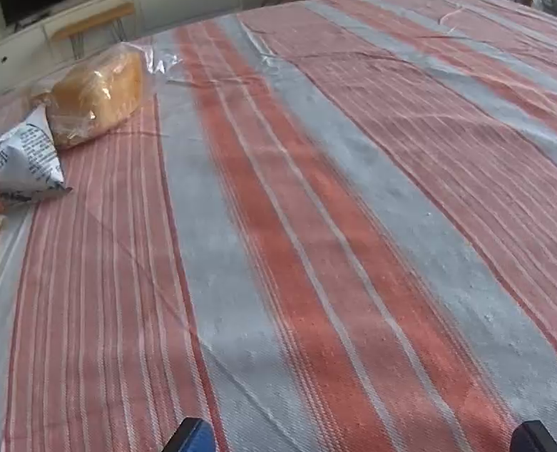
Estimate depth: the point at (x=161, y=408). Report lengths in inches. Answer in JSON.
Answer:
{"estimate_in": 5.0}
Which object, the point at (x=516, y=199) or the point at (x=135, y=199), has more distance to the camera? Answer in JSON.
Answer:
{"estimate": "point at (x=135, y=199)"}
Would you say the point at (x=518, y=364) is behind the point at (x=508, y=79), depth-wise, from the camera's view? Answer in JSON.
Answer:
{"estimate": false}
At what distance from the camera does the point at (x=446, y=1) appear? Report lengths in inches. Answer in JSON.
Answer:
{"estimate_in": 20.4}
